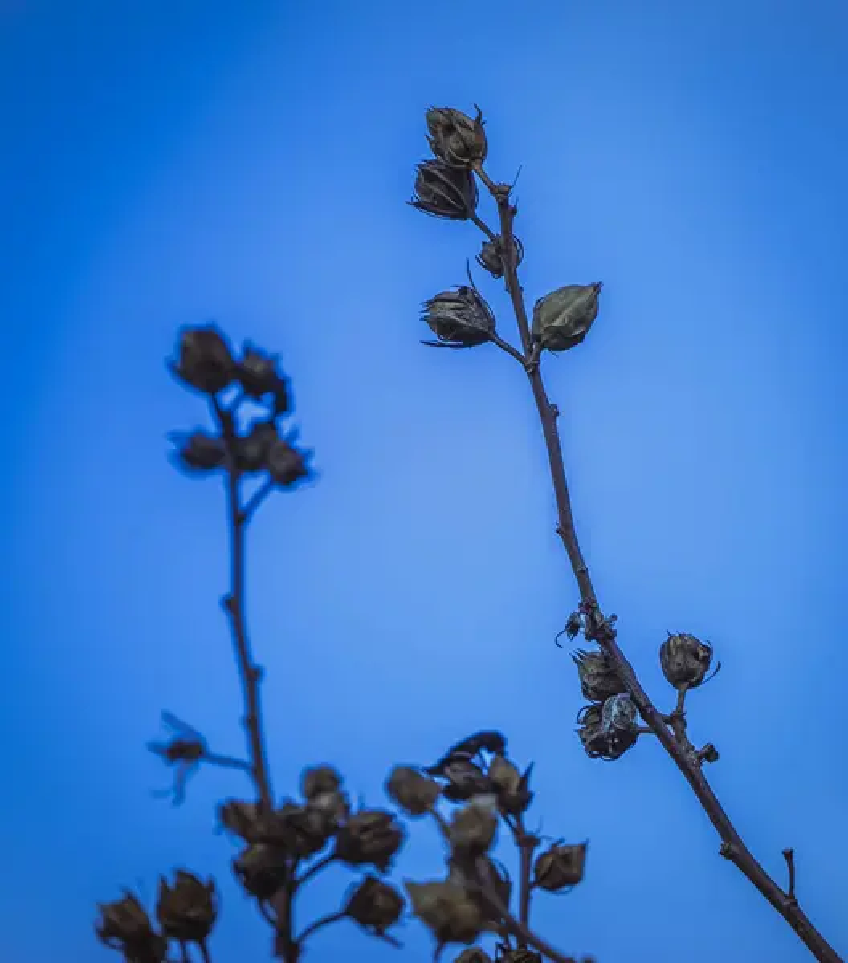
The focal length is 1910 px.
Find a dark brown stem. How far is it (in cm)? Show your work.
Position in the image: (606, 636)
Endpoints: (477, 174), (818, 957)
Span in pixels = √((818 - 477)² + (957 - 174)²) = 854 px
Actual span ≈ 25.2 cm
Depth = focal length · actual span / span in pixels = 1910 · 25.2 / 854 = 56.4 cm
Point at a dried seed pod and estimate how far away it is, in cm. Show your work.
Position in the image: (447, 910)
Endpoints: (405, 883), (482, 931)
Span in pixels = √((482 - 405)² + (931 - 883)²) = 91 px
Actual span ≈ 2.1 cm
Depth = focal length · actual span / span in pixels = 1910 · 2.1 / 91 = 44.1 cm
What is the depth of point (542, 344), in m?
0.635
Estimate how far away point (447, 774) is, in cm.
48.1
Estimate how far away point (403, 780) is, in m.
0.459
